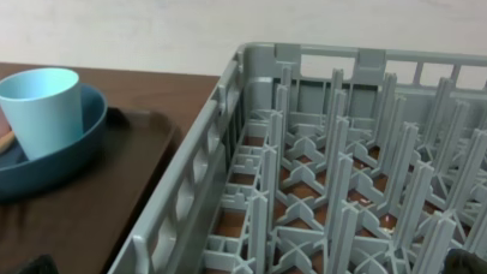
Operator: Which side edge, right or left, could the blue plate at pixel column 13, row 177 reach only after the longer sideways trip?
Robot: right
Operator: Seen through the back of a slide of this image, which side holds the blue plate at pixel column 13, row 177, right or left?
Robot: right
Operator: Which direction of camera yaw, left or right, would take the light blue cup farther from the middle of the image?
Robot: right
